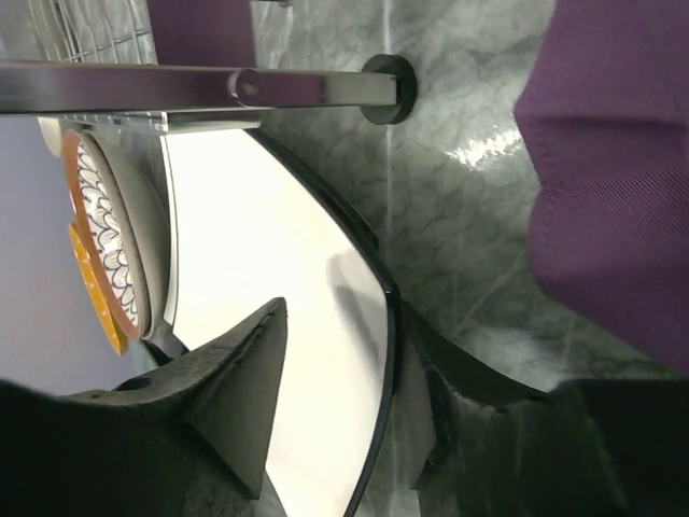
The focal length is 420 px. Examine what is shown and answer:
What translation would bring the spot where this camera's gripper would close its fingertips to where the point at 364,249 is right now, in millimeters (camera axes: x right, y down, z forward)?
(10, -21, 6)

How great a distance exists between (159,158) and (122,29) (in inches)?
4.31

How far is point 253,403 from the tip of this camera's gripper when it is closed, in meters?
0.050

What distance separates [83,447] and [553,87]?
0.363 ft

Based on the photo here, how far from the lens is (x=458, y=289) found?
153mm

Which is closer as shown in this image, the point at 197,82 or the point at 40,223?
the point at 197,82

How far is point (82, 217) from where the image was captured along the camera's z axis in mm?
470

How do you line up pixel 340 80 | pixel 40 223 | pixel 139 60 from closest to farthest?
1. pixel 340 80
2. pixel 139 60
3. pixel 40 223

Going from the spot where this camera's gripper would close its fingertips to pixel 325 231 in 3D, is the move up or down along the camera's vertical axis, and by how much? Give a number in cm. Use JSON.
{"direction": "up", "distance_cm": 2.9}

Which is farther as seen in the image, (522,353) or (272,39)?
(272,39)

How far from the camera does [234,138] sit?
0.218 metres

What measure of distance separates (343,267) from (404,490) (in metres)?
0.124

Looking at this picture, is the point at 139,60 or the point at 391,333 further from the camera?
the point at 139,60

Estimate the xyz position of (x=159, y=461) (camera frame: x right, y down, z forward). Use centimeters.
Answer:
(-2.8, 2.9, 6.0)

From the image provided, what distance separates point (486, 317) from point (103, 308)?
0.667 meters

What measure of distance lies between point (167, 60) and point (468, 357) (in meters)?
0.103

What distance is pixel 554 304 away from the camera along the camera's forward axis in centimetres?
12.6

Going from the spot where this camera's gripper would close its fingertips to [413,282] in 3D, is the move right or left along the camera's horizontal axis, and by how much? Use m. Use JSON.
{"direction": "right", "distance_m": 0.030}

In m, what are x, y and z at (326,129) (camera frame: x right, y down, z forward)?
(-0.011, -0.055, 0.185)

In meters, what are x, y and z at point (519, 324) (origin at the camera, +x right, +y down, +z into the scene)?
(0.054, 0.022, 0.137)

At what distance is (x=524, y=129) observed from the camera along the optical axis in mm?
110

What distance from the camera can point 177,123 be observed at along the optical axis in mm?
116

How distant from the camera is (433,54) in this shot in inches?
5.32

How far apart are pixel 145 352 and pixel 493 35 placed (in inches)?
16.47

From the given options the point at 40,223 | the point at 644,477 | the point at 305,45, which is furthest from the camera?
the point at 40,223

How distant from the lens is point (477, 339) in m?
0.152

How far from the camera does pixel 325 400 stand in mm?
205
